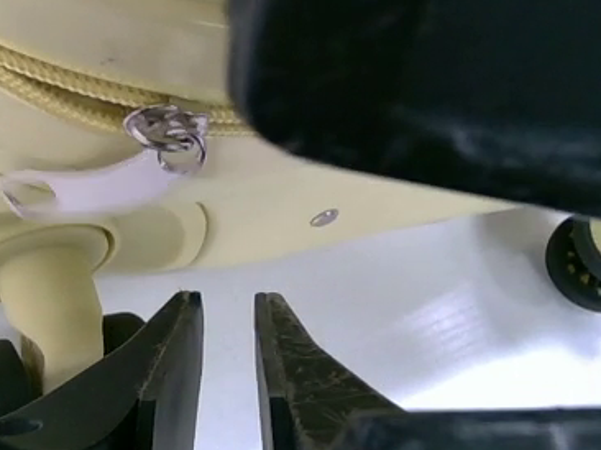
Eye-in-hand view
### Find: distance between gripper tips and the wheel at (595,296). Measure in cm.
22.2

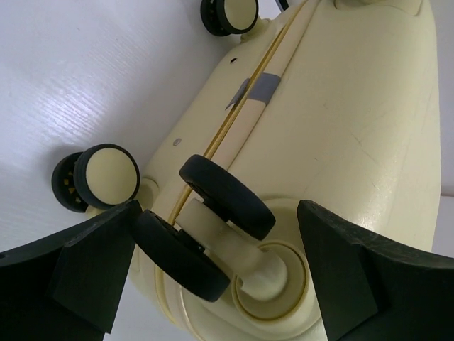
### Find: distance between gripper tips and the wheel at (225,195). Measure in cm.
3.0

